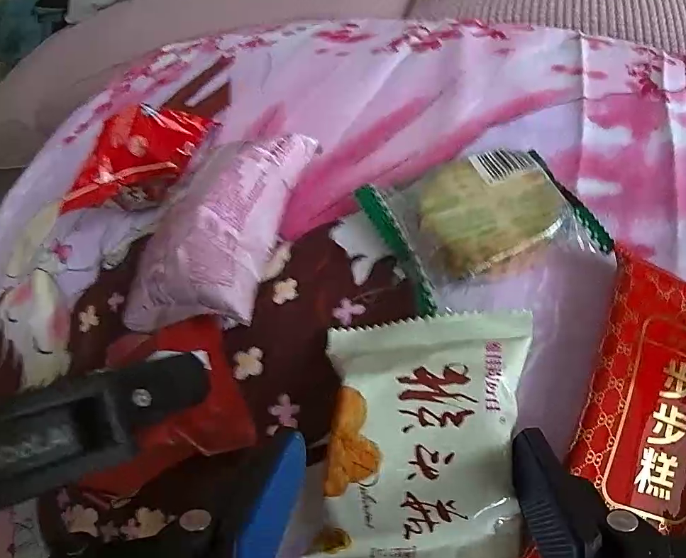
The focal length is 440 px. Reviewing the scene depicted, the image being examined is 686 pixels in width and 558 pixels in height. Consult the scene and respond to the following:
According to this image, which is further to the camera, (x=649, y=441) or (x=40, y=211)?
(x=40, y=211)

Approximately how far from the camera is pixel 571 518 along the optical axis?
6.7cm

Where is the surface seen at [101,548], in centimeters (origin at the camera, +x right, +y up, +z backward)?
(-5.2, -5.2, -6.6)

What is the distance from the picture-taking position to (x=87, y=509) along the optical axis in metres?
0.150

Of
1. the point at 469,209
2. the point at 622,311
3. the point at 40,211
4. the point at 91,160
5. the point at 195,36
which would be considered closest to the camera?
the point at 622,311

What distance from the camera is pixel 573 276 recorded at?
0.460 feet

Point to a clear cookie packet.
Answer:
(482, 224)

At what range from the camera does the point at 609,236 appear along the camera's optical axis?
0.135 meters

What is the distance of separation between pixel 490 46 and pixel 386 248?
0.163 meters

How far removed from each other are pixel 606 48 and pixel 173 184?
0.266m

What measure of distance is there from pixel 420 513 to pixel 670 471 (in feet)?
0.240

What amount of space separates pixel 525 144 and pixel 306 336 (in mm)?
128

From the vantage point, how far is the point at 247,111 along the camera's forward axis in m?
0.249

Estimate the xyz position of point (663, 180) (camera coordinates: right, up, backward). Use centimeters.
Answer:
(13.7, 4.7, -14.9)

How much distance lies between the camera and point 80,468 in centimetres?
7.4

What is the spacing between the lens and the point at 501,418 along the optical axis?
0.351ft

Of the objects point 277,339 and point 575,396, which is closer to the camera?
point 575,396

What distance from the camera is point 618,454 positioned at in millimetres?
95

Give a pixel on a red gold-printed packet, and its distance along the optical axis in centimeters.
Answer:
(659, 395), 9.9 centimeters

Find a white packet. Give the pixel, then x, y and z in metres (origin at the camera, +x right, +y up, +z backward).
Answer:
(433, 445), at (0.023, -0.044, -0.108)
